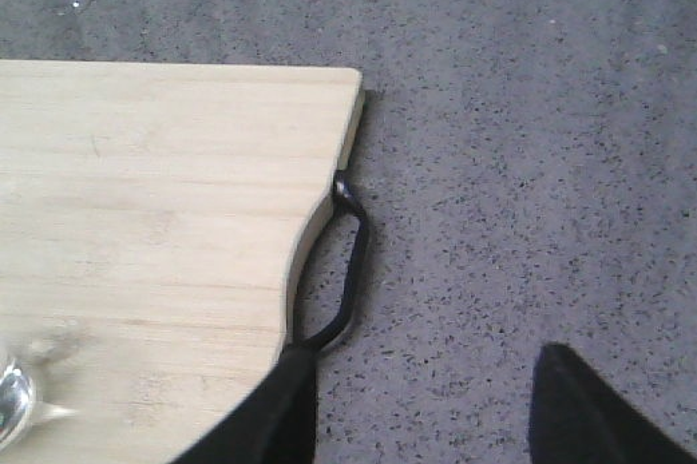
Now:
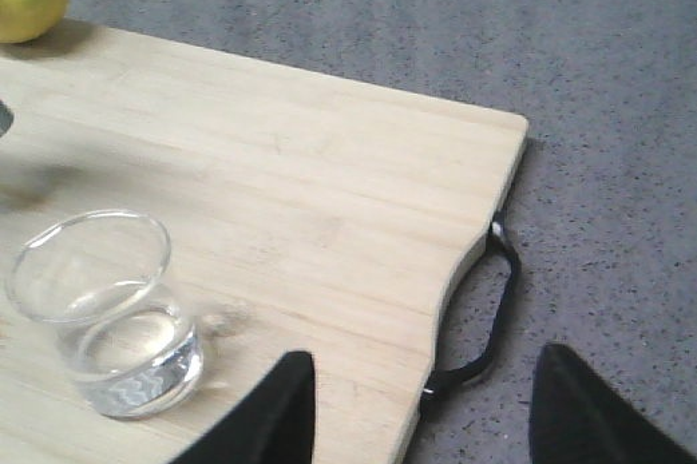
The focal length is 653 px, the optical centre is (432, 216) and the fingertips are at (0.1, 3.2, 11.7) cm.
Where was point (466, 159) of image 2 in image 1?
[301, 123]
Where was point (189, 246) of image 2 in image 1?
[6, 275]
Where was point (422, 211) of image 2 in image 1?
[259, 186]
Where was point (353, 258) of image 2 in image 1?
[190, 249]
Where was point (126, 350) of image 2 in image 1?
out of view
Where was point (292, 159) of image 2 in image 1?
[113, 160]
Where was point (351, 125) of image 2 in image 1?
[175, 111]
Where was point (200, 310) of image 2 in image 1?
[24, 340]
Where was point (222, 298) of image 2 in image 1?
[49, 322]
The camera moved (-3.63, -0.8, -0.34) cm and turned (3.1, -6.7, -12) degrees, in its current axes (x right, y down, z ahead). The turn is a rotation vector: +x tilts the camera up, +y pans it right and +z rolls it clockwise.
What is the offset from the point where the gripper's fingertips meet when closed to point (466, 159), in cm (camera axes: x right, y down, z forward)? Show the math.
Match in image 1: (301, 123)
Lens distortion: small
Without the rotation = (301, 123) rotated by (-3.1, 6.7, 12) degrees = (397, 143)
Shift in x = 397 − 466 = -69 px
Pixels from centre = 397 − 432 = -35 px
Depth = (focal length × move right − pixels from centre × move ahead) / shift = (653 × (-3.63) − (-35) × (-0.34)) / (-69) = (-2370.39 − 11.9) / (-69) = -2382.29 / (-69) = 34.5 cm
Right of the camera = (x − centre x) × depth / focal length = (466 − 432) × 34.5 / 653 = 1.8 cm
Down from the camera = (y − centre y) × depth / focal length = (159 − 216) × 34.5 / 653 = -3.0 cm
From the fingertips = (right, down, depth) − fingertips = (1.8, -3.0, 34.5) − (0.1, 3.2, 11.7) = (1.7, -6.2, 22.8) cm
Between the fingers? no
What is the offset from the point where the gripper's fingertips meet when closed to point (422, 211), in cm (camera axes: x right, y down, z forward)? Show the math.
Match in image 1: (259, 186)
Lens distortion: small
Without the rotation = (259, 186) rotated by (-3.1, 6.7, 12) degrees = (344, 195)
Shift in x = 344 − 422 = -78 px
Pixels from centre = 344 − 432 = -88 px
Depth = (focal length × move right − pixels from centre × move ahead) / shift = (653 × (-3.63) − (-88) × (-0.34)) / (-78) = (-2370.39 − 29.92) / (-78) = -2400.31 / (-78) = 30.8 cm
Right of the camera = (x − centre x) × depth / focal length = (422 − 432) × 30.8 / 653 = -0.5 cm
Down from the camera = (y − centre y) × depth / focal length = (211 − 216) × 30.8 / 653 = -0.2 cm
From the fingertips = (right, down, depth) − fingertips = (-0.5, -0.2, 30.8) − (0.1, 3.2, 11.7) = (-0.6, -3.4, 19.1) cm
Between the fingers? no
